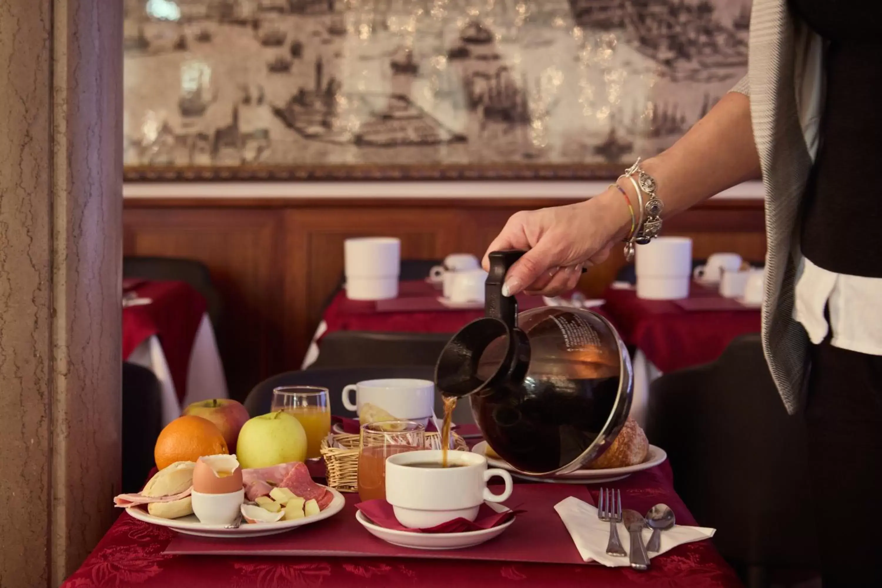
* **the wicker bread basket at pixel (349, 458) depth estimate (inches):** 62.0
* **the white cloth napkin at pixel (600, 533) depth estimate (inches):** 55.2
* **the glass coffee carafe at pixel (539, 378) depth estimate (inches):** 52.5
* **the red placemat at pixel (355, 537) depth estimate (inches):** 54.5
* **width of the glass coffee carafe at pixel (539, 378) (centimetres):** 16.3
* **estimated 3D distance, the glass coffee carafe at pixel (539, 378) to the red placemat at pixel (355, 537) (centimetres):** 23.1
